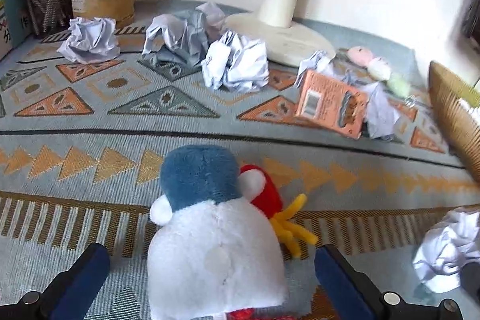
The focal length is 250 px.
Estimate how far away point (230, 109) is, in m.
0.188
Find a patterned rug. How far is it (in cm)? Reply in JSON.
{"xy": [14, 156], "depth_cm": 14.0}
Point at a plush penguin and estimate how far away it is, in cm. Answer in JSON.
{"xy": [213, 260], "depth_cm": 8.2}
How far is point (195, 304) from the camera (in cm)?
8.0
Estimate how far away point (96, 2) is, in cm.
23.1
